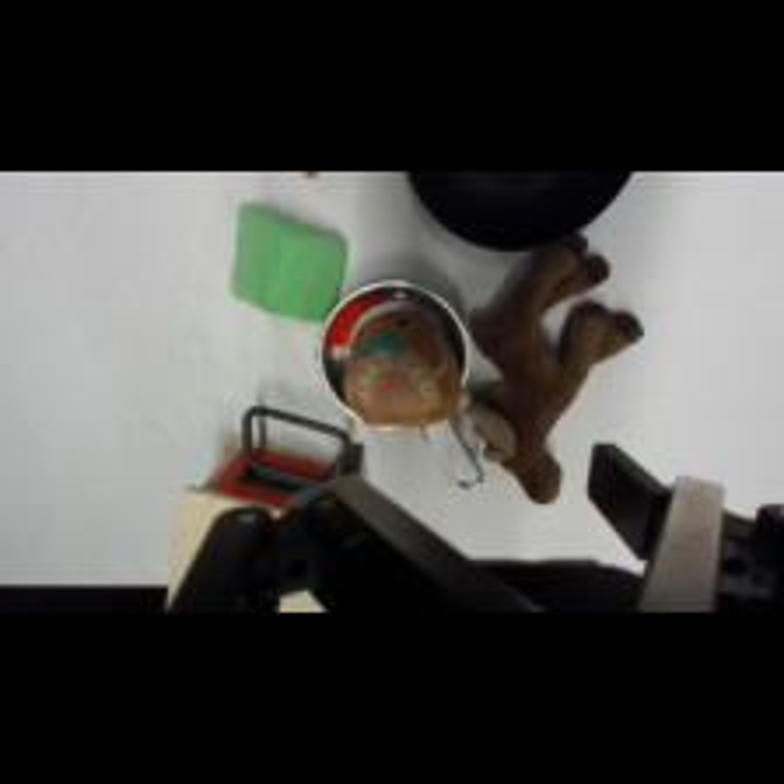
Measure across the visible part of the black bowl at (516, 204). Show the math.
True span ≈ 13.0 cm
Opposite edges: (429, 212), (604, 208)
Apparent span = √((604 - 429)² + (212 - 208)²) = 175 px
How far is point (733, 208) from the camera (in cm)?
36.3
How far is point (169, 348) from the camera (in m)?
0.425
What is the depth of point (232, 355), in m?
0.425
